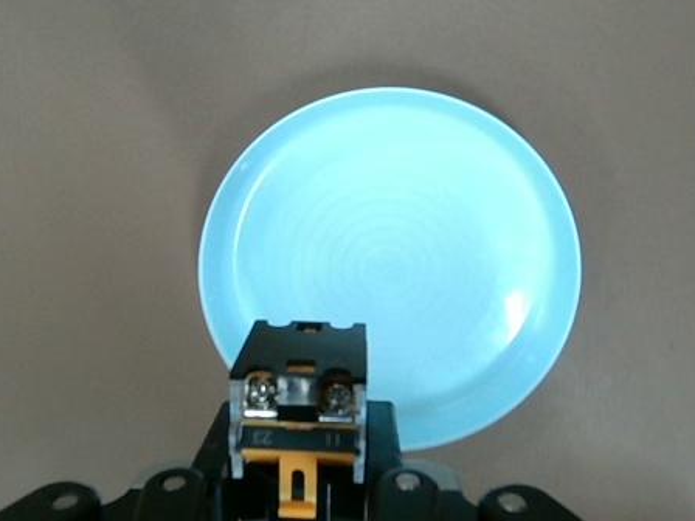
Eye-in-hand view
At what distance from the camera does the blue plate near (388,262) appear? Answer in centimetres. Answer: about 30.8 centimetres
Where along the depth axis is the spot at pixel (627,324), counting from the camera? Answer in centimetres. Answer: about 31.8 centimetres
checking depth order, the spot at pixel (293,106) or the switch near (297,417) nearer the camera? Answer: the switch near (297,417)
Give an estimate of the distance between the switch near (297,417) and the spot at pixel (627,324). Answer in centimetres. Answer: about 24.7 centimetres
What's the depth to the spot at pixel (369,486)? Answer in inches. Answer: about 5.1 inches
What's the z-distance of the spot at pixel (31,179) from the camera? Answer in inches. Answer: about 12.2 inches
